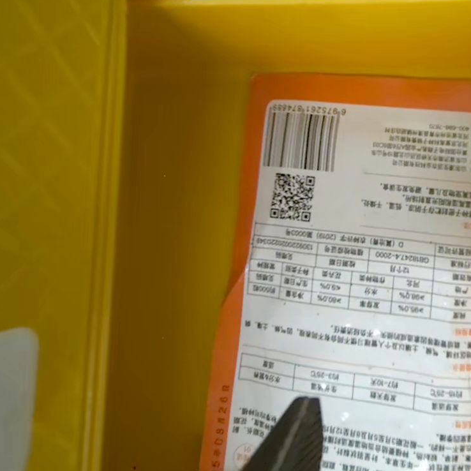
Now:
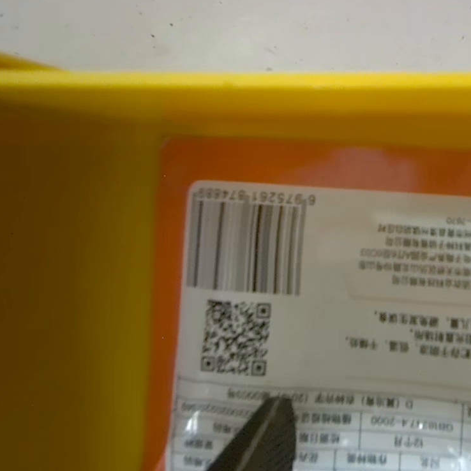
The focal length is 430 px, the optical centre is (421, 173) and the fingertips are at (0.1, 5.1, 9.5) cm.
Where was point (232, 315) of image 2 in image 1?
[291, 183]
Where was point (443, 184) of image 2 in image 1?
[428, 101]
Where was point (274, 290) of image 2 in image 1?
[317, 168]
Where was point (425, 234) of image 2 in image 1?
[415, 134]
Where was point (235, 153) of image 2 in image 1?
[296, 82]
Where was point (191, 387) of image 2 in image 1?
[263, 228]
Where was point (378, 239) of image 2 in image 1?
[384, 137]
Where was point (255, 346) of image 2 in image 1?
[304, 202]
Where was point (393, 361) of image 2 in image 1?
[391, 216]
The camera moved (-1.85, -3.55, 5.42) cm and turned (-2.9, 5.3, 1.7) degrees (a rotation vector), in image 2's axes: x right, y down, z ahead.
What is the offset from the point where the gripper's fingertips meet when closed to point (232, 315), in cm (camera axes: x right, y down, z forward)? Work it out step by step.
Same point in image 1: (291, 183)
Lens distortion: small
Corrected for the turn = (291, 183) rotated by (2.9, -5.3, -1.7) degrees = (246, 166)
Disparity in y = 166 − 315 = -149 px
Pixels from centre = 166 − 173 = -7 px
Depth = (focal length × move down − pixels from centre × move ahead) / disparity = (430 × (-3.55) − (-7) × 5.42) / (-149) = (-1526.5 − (-37.94)) / (-149) = -1488.56 / (-149) = 10.0 cm
Right of the camera ≈ -4.4 cm
Down from the camera ≈ 3.1 cm
Offset = (right, down, depth) − fingertips = (-4.4, 3.1, 10.0) − (0.1, 5.1, 9.5) = (-4.5, -2.0, 0.5) cm
Is that point where the fingertips would close? maybe
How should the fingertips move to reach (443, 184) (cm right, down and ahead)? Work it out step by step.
Same point in image 1: (428, 101)
Lens distortion: small
Corrected for the turn = (428, 101) rotated by (2.9, -5.3, -1.7) degrees = (386, 79)
Disparity in y = 79 − 184 = -105 px
Pixels from centre = 79 − 173 = -94 px
Depth = (focal length × move down − pixels from centre × move ahead) / disparity = (430 × (-3.55) − (-94) × 5.42) / (-105) = (-1526.5 − (-509.48)) / (-105) = -1017.02 / (-105) = 9.7 cm
Right of the camera = (x − centre x) × depth / focal length = (443 − 421) × 9.7 / 430 = 0.5 cm
Down from the camera = (y − centre y) × depth / focal length = (184 − 173) × 9.7 / 430 = 0.2 cm
Offset = (right, down, depth) − fingertips = (0.5, 0.2, 9.7) − (0.1, 5.1, 9.5) = (0.4, -4.9, 0.2) cm
Is that point where the fingertips would close? no
